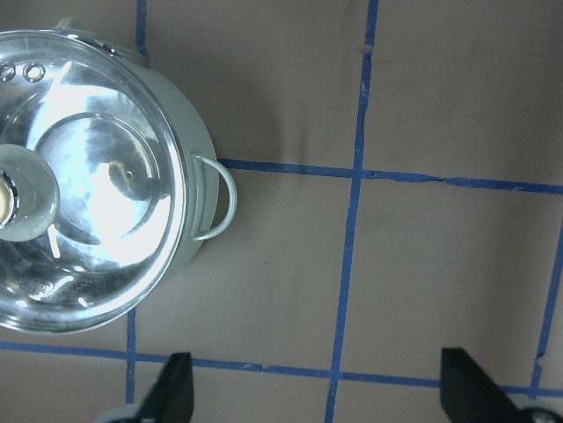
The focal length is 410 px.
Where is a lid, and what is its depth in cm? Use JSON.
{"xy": [75, 107], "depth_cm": 39.3}
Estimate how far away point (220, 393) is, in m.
0.488
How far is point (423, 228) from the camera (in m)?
0.452
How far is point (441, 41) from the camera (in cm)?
42.4
